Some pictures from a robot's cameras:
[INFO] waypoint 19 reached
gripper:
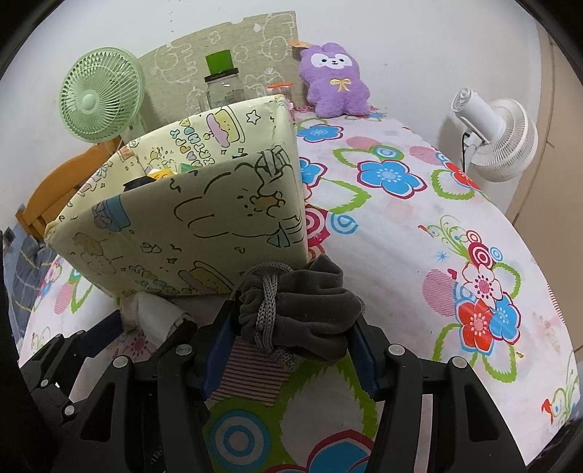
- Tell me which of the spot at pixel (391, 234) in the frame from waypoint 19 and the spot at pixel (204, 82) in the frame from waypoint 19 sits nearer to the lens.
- the spot at pixel (391, 234) in the frame from waypoint 19
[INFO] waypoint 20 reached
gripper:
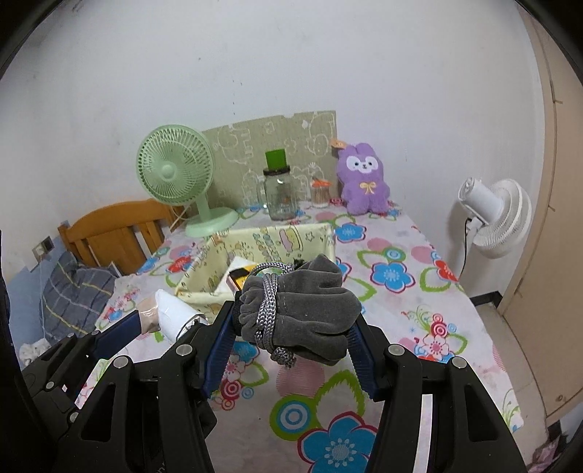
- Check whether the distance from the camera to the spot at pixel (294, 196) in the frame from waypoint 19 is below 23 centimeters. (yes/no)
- yes
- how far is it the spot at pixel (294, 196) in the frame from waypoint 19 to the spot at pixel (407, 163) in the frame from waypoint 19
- 22.9 centimeters
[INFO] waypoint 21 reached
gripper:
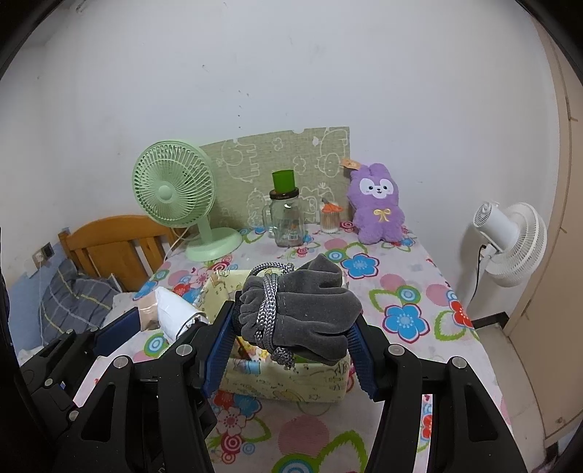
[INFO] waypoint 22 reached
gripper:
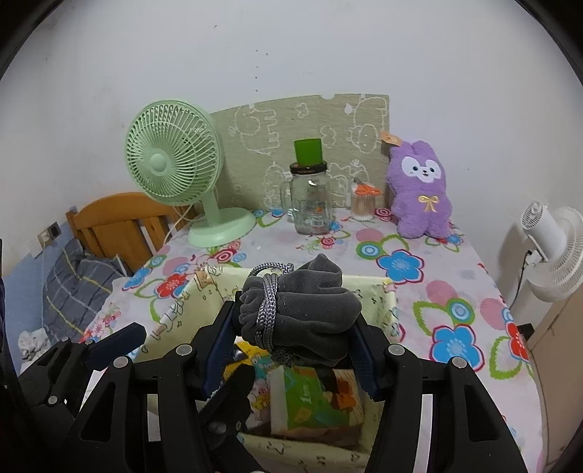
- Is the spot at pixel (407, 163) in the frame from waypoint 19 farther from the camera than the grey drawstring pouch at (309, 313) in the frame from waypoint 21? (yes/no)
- yes
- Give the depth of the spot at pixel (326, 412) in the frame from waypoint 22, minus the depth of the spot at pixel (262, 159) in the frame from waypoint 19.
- 5.0 centimeters
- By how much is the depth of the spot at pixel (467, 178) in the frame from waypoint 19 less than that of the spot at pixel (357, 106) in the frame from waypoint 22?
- 19.7 centimeters
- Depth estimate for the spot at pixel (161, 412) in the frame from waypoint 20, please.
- 4.3 centimeters
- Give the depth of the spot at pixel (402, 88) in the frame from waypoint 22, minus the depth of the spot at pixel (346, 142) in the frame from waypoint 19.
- 5.7 centimeters
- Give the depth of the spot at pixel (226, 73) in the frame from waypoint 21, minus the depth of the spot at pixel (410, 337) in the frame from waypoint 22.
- 23.9 centimeters
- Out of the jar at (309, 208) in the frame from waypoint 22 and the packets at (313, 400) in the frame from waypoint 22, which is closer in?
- the packets
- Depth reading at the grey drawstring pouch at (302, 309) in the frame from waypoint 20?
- 9.6 centimeters
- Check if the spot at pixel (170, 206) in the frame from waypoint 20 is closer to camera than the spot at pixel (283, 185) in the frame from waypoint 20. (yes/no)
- no
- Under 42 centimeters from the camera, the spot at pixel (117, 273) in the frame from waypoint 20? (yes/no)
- no
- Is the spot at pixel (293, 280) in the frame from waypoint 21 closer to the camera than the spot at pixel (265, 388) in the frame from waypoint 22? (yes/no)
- yes
